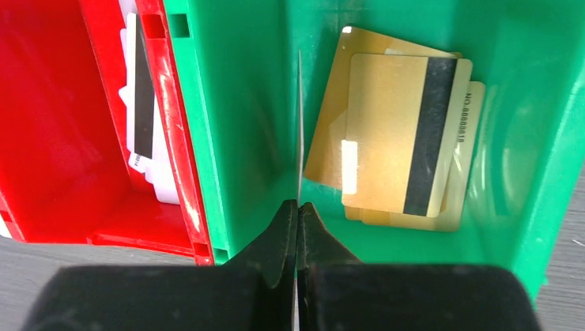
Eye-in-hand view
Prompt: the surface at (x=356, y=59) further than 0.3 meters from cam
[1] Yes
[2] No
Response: [2]

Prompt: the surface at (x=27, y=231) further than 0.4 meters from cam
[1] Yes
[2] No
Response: [2]

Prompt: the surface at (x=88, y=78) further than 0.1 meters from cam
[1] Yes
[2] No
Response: [1]

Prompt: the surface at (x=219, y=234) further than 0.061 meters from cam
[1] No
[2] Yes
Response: [2]

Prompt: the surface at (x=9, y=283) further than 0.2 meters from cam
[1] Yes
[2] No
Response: [1]

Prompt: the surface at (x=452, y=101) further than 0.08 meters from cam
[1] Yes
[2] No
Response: [1]

